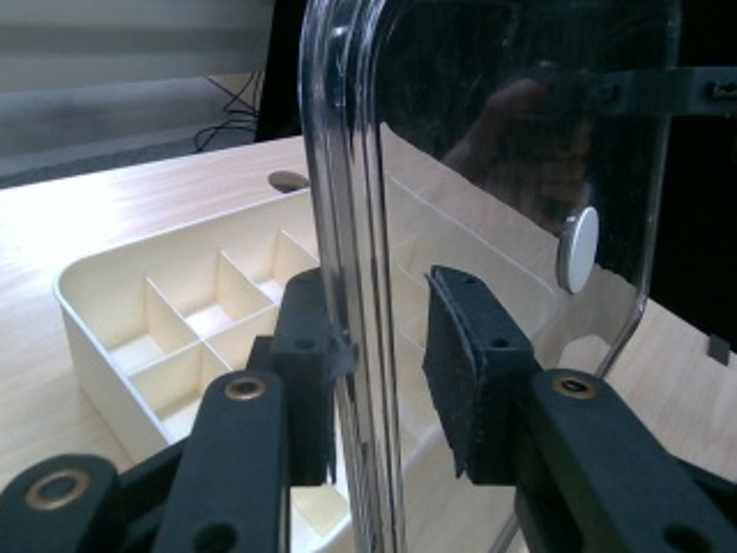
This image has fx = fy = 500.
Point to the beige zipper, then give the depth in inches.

No beige zipper in view, so I can't say.

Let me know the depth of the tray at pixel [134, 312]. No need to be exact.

12 inches

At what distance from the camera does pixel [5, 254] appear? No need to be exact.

14 inches

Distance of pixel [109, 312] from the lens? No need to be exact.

12 inches

